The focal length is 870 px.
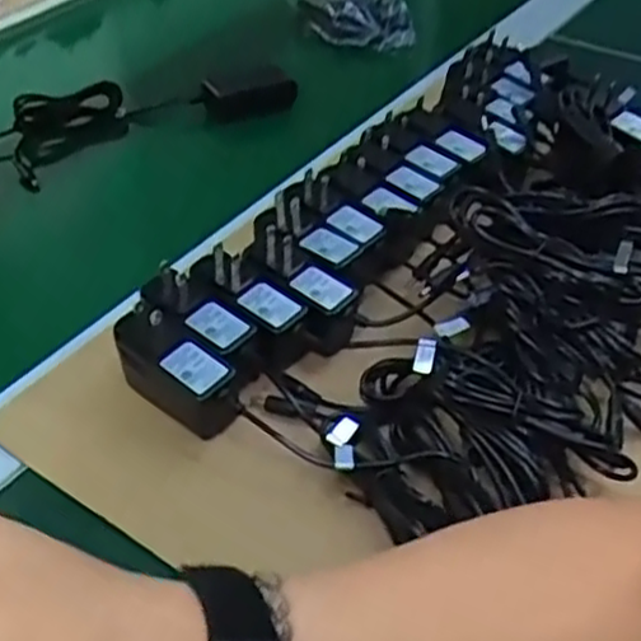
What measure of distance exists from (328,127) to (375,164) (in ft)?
1.404

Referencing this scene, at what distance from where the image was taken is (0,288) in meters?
1.069

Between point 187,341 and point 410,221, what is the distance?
169 millimetres

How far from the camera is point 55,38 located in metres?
1.045

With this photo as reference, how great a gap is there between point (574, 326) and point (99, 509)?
0.258 meters

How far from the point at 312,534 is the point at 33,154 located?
1.525ft

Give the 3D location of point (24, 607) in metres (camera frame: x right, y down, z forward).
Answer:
(-0.073, 0.071, 0.212)

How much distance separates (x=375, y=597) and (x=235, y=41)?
32.68 inches

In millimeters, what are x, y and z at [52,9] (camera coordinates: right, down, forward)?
(-274, -318, 885)

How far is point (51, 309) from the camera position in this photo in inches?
40.98

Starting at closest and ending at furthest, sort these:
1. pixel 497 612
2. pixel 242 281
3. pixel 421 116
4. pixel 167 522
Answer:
pixel 497 612, pixel 167 522, pixel 242 281, pixel 421 116

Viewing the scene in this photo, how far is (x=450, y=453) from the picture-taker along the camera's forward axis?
1.381 ft

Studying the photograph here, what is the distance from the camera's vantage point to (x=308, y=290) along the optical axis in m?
0.487

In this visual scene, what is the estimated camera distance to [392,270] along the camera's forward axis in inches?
21.11

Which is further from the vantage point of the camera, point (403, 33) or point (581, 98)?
point (403, 33)

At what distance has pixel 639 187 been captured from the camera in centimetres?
53.9

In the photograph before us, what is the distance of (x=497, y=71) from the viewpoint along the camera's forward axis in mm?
671

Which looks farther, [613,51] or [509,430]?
[613,51]

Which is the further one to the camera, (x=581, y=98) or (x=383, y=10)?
(x=383, y=10)

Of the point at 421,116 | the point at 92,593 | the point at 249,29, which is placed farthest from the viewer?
the point at 249,29

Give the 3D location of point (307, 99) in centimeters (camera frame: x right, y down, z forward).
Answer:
(-1.5, -24.1, 95.3)

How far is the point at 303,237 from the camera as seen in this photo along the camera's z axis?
52.3 centimetres

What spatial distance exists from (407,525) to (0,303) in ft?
2.747
